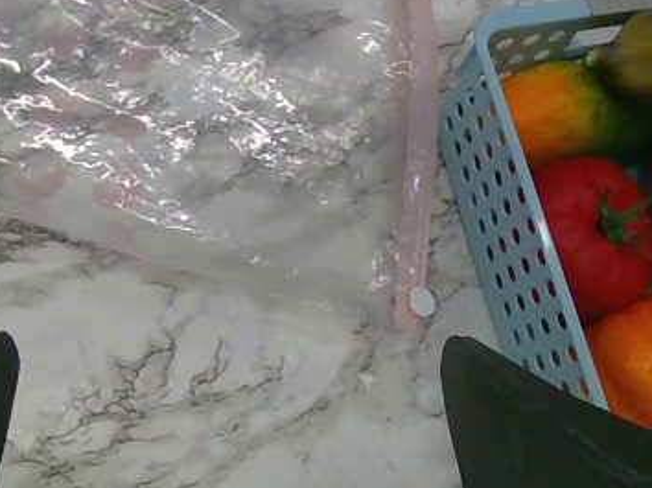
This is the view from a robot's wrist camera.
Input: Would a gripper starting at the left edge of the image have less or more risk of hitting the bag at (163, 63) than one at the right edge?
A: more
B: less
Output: A
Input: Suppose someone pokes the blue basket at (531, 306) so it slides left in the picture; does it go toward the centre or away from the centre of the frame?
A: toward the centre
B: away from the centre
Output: A
